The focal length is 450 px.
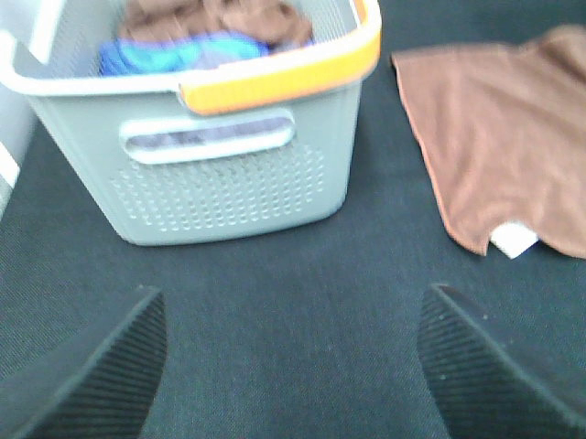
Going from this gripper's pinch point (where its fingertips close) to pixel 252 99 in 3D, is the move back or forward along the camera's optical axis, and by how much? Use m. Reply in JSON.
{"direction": "forward", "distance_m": 0.167}

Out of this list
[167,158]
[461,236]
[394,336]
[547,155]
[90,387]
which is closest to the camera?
[90,387]

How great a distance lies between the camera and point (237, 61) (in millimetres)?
488

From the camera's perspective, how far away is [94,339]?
88mm

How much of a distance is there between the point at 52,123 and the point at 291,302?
227 millimetres

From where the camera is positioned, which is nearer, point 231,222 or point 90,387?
point 90,387

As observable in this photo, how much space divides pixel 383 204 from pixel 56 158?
1.186 feet

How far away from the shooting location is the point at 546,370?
0.256ft

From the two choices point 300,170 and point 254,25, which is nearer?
point 300,170

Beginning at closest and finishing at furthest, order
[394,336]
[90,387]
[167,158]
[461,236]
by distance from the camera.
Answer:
1. [90,387]
2. [167,158]
3. [394,336]
4. [461,236]

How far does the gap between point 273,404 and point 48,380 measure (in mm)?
289

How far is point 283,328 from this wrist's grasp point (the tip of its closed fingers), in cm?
26.3

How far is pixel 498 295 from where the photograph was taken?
38.5cm

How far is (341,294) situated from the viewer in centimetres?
39.1

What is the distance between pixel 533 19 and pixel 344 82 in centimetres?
50.4

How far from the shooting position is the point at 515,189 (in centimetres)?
45.6

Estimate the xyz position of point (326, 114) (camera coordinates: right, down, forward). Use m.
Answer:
(0.025, -0.062, 0.330)

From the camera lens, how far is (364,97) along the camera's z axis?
0.56 meters

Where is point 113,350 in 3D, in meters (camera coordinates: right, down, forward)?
(-0.034, 0.029, 0.088)

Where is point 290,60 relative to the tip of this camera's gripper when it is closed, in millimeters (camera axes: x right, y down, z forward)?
(0, -119, 163)

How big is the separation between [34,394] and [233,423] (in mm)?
290

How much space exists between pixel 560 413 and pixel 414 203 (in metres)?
0.40

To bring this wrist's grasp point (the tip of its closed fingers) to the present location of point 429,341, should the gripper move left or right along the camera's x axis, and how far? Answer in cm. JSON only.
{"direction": "right", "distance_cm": 3.5}

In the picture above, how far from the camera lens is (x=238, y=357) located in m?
0.36

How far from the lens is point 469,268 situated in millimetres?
403

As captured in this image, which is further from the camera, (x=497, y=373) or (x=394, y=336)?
(x=394, y=336)

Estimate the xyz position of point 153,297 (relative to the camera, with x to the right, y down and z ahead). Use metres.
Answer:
(-0.033, 0.023, 0.107)
